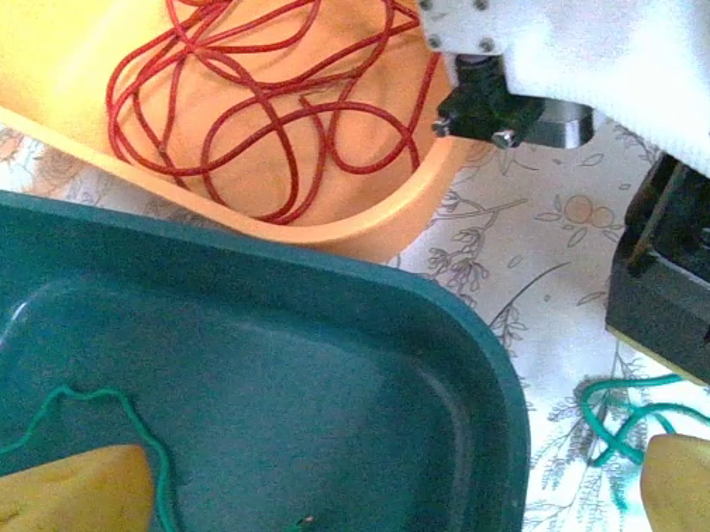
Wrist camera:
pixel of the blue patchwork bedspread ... Blue patchwork bedspread not found.
